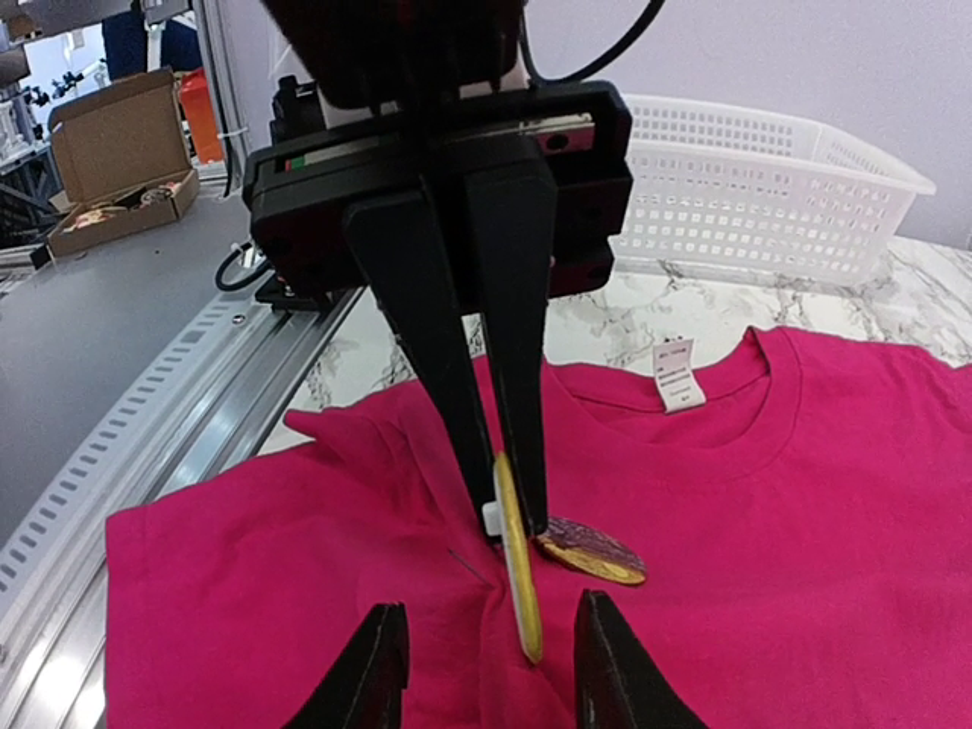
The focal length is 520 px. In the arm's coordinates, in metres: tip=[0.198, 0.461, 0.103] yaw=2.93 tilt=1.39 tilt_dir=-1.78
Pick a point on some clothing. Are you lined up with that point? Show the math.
Clothing: pixel (795, 512)
Where the gripper would land if lowered straight down: (486, 727)
Gap right in the image ≈ 0.144 m
Gap up in the image ≈ 0.077 m
Image right, in the arm's axes = (cos(yaw), sin(yaw)) = (cos(2.93), sin(2.93)) = (-0.978, 0.210)
Image up, in the arm's axes = (-sin(yaw), cos(yaw)) = (-0.210, -0.978)
Move = gap right × image right + gap up × image up = 0.144 × (-0.978, 0.210) + 0.077 × (-0.210, -0.978) = (-0.157, -0.045) m
Target = tip + move = (0.198, 0.461) + (-0.157, -0.045) = (0.041, 0.416) m
Length of the move = √((-0.157)² + (-0.045)²) = 0.163 m
Lined up (within 0.02 m)? 0.163 ≥ 0.02, so no
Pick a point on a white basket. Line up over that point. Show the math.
White basket: pixel (740, 189)
Where the gripper would land if lowered straight down: (486, 727)
Gap right in the image ≈ 0.183 m
Gap up in the image ≈ 0.278 m
Image right, in the arm's axes = (cos(yaw), sin(yaw)) = (cos(2.93), sin(2.93)) = (-0.978, 0.210)
Image up, in the arm's axes = (-sin(yaw), cos(yaw)) = (-0.210, -0.978)
Move = gap right × image right + gap up × image up = 0.183 × (-0.978, 0.210) + 0.278 × (-0.210, -0.978) = (-0.237, -0.233) m
Target = tip + move = (0.198, 0.461) + (-0.237, -0.233) = (-0.039, 0.228) m
Length of the move = √((-0.237)² + (-0.233)²) = 0.332 m
Lined up before moving (within 0.02 m)? 0.332 ≥ 0.02, so no
